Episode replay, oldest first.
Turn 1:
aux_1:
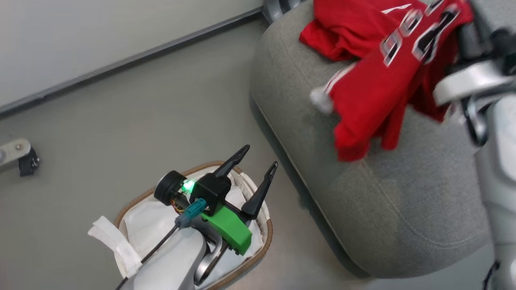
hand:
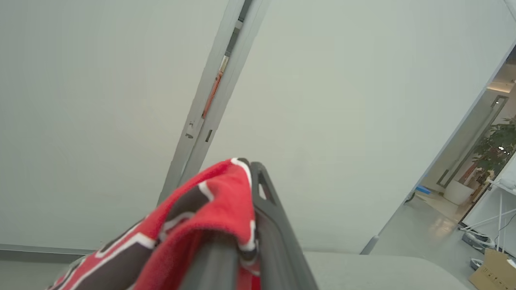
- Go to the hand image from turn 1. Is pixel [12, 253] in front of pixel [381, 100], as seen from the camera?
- Yep.
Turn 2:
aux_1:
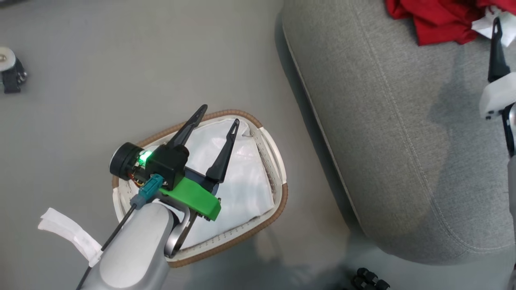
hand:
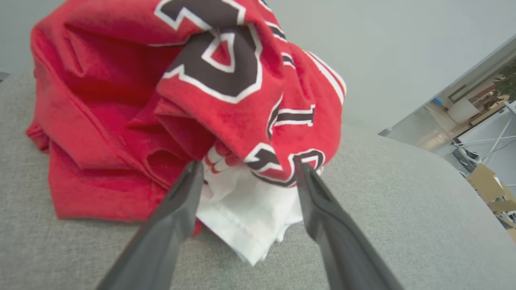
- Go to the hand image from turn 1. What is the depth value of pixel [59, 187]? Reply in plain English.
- About 51.1 centimeters.
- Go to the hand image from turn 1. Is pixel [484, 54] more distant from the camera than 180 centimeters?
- Nope.
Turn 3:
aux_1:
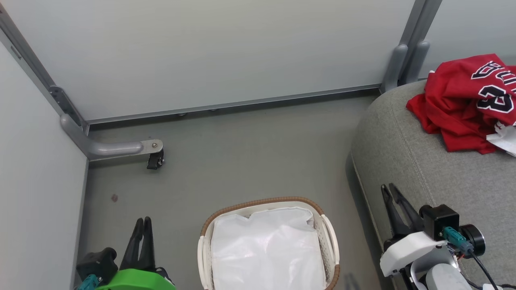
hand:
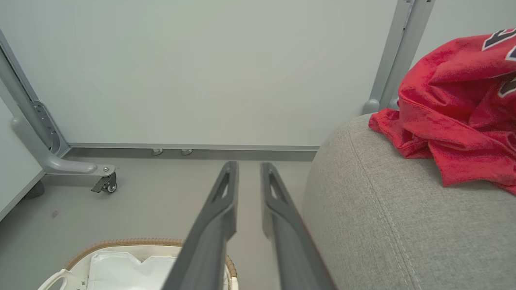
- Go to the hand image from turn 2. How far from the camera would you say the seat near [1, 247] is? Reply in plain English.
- That's 10.9 centimeters.
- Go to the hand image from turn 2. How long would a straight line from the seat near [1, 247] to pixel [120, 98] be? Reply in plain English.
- About 10.1 centimeters apart.
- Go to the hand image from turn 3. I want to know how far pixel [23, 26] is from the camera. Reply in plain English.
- Roughly 53.0 centimeters from the viewpoint.
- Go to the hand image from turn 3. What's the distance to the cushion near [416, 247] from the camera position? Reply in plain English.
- The cushion near [416, 247] sits about 21.4 centimeters away.
